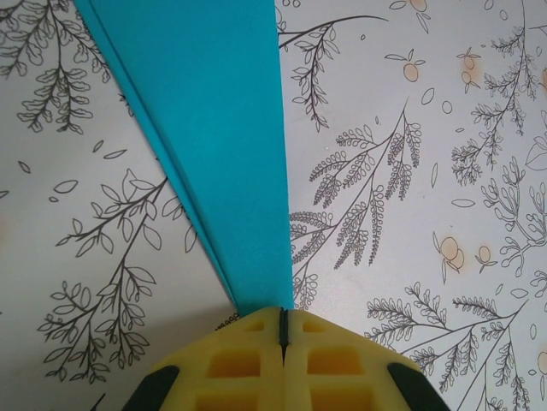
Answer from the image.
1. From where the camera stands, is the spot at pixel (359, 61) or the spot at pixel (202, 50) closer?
The spot at pixel (202, 50)
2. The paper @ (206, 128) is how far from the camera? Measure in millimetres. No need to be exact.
94 mm
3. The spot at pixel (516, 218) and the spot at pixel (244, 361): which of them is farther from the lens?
The spot at pixel (516, 218)
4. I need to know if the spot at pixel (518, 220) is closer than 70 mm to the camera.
No
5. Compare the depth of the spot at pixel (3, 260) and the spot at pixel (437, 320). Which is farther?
The spot at pixel (437, 320)
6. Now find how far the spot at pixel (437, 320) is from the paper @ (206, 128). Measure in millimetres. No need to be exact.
105 mm
